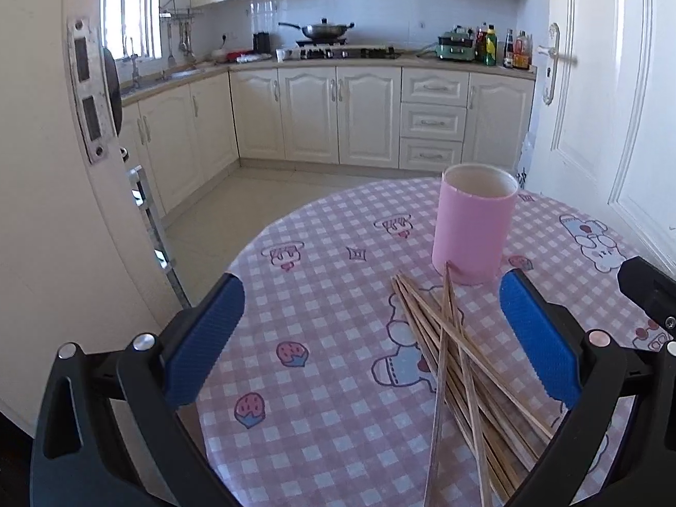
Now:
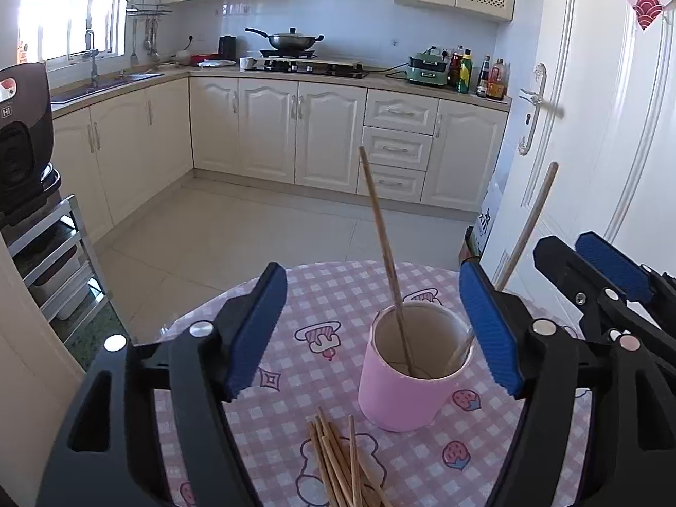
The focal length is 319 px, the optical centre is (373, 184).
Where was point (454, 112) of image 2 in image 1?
[484, 84]
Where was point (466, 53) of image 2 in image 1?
[490, 28]
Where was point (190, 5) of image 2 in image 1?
[220, 7]
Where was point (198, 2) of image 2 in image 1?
[228, 3]
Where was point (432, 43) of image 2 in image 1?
[457, 22]
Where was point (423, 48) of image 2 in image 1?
[449, 28]
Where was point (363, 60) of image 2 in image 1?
[394, 43]
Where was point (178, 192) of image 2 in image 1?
[226, 181]
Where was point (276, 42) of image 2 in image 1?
[310, 32]
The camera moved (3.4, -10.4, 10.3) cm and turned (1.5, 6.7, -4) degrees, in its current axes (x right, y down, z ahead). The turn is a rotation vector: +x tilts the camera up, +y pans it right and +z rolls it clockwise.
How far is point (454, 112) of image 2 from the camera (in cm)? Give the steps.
In image 1: (484, 84)
Lens distortion: too large to triangulate
Estimated depth ≈ 170.1 cm
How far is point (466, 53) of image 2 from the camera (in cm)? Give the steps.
In image 1: (490, 28)
Lens distortion: too large to triangulate
Estimated depth ≈ 177.4 cm
